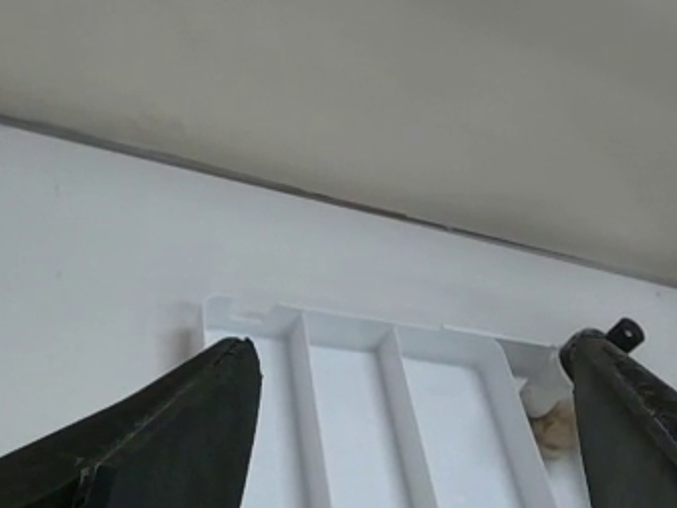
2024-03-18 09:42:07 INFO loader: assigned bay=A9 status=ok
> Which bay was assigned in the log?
Bay A9.
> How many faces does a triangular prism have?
A triangular prism has five faces.
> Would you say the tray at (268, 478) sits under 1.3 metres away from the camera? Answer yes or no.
Yes
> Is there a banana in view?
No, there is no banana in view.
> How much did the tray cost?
The photo can't tell me what the tray cost.
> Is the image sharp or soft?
Somewhat soft and blurry.
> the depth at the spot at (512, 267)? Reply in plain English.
In this image, the depth of the spot at (512, 267) is roughly 0.854 metres.
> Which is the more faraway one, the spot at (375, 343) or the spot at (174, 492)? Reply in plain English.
Of the spot at (375, 343) and the spot at (174, 492), the more distant from the viewpoint is the spot at (375, 343).
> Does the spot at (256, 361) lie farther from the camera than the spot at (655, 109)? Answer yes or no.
No
